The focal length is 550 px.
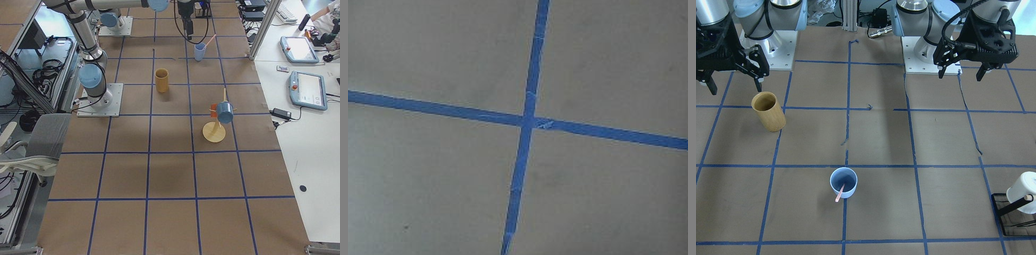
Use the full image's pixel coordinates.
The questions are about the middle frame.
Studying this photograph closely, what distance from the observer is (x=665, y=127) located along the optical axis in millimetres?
502

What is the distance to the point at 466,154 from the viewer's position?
496 mm

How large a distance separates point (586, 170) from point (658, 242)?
0.313 feet

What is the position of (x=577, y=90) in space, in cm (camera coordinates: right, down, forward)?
(5.4, -3.3, 49.6)

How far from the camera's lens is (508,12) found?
0.488 meters

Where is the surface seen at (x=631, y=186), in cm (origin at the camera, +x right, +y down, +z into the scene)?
(10.4, 5.4, 50.5)

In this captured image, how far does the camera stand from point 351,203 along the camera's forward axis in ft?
1.623

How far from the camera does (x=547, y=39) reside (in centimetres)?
49.1

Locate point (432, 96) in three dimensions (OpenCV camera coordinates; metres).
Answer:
(-0.076, -0.028, 0.491)

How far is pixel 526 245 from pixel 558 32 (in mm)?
196

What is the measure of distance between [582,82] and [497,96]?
7.7 centimetres

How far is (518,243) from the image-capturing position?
505mm

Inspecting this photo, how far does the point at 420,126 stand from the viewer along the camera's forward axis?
1.615 ft

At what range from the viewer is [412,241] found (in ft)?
1.640

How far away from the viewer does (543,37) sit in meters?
0.491

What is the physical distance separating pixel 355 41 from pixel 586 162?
0.234 m

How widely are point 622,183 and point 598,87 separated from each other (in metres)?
0.091
